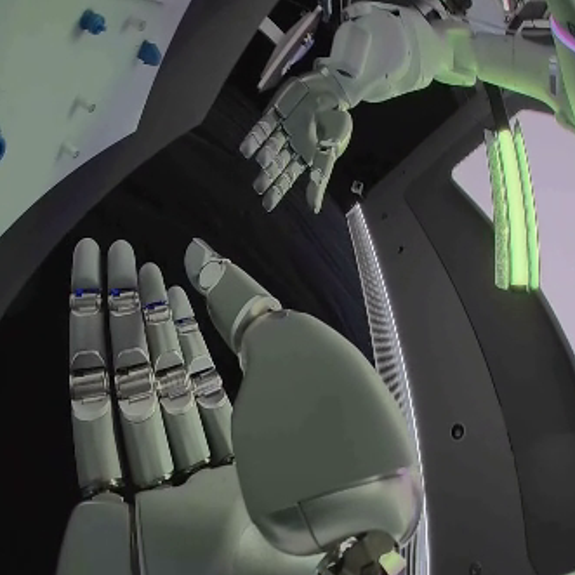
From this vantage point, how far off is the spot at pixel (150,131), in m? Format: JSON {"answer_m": 0.37}
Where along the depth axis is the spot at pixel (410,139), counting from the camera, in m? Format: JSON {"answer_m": 2.51}
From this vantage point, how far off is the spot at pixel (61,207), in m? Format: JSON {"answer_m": 0.21}
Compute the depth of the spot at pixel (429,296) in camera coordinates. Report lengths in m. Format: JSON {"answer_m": 1.67}
